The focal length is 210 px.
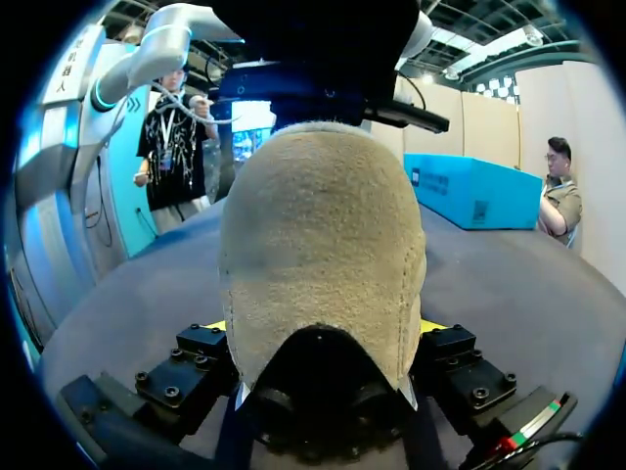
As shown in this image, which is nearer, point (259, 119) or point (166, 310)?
point (166, 310)

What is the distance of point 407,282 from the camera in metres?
0.064

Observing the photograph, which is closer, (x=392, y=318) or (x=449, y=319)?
(x=392, y=318)

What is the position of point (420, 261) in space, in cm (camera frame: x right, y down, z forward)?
(3.3, 0.7, 6.7)

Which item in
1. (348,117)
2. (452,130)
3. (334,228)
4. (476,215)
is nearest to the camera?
(334,228)

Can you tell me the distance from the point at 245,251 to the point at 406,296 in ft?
0.182

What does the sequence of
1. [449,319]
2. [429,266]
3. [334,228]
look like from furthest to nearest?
[429,266], [449,319], [334,228]

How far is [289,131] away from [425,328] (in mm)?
102

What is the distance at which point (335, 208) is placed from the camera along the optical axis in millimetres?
59

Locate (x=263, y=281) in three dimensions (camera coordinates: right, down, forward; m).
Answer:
(-0.020, 0.013, 0.061)

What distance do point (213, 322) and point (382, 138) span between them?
2128 millimetres

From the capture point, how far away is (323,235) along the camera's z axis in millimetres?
59

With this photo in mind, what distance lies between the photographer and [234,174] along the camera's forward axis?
2.063 metres

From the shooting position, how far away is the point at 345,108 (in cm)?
8.8

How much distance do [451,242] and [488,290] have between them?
0.130m

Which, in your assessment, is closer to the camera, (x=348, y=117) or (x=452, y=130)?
(x=348, y=117)

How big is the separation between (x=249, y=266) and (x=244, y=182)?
1.09 inches

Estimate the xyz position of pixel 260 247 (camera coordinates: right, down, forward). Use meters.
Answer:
(-0.020, 0.002, 0.061)

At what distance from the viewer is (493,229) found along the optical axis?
0.340 meters

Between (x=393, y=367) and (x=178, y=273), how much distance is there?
0.890 ft

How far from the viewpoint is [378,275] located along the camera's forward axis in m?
0.061

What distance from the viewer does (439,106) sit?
1.740 m

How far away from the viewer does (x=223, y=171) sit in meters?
2.048
